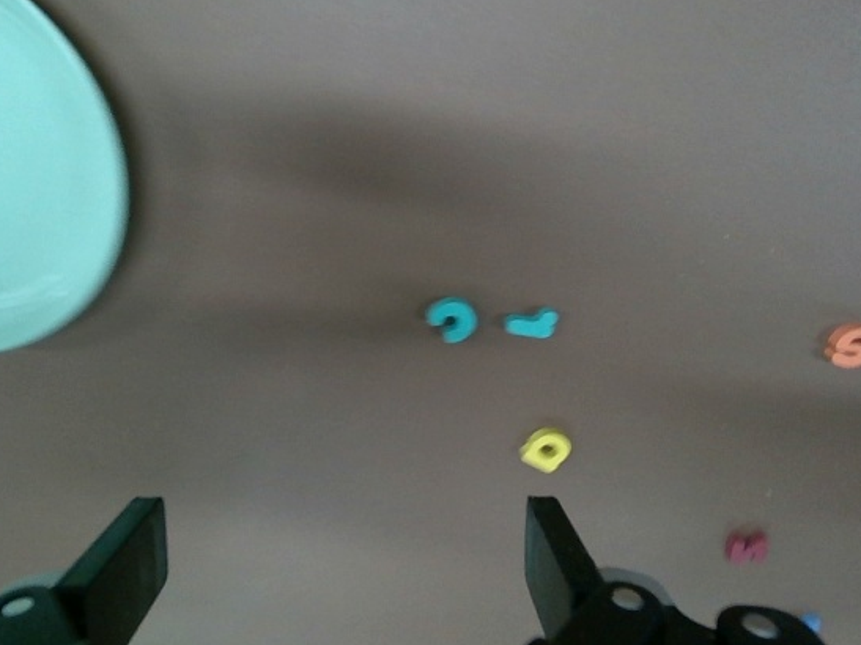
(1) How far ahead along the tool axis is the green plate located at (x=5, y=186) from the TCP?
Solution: 146mm
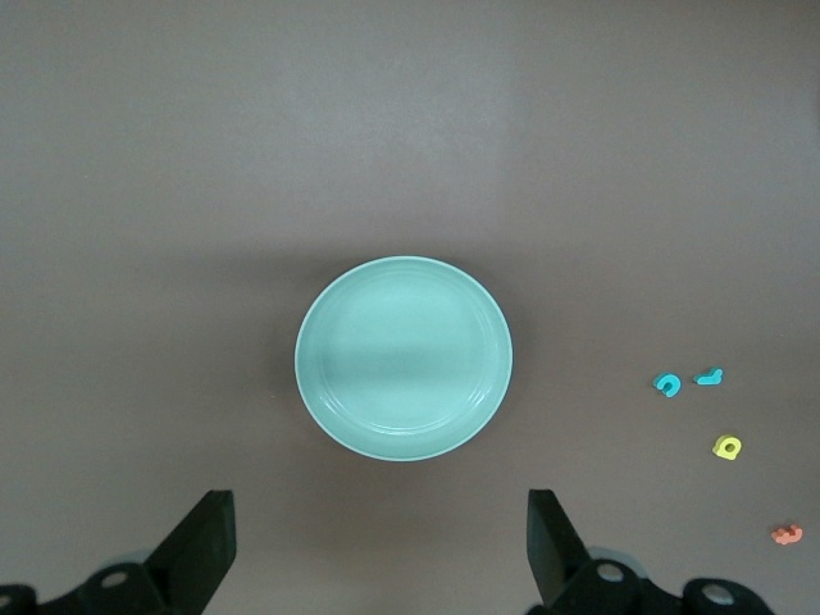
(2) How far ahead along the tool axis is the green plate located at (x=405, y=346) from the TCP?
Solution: 310mm
